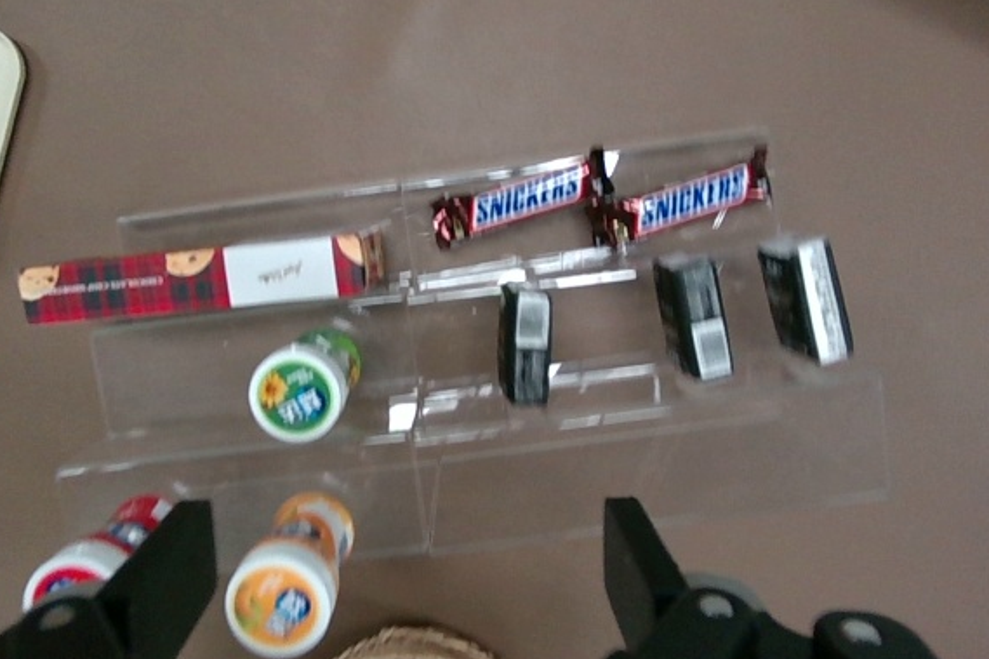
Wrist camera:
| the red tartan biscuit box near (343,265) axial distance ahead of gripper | 11.6 inches |
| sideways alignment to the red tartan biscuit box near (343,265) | 2.7 inches left |
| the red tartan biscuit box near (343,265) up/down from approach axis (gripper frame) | 0.9 inches up |
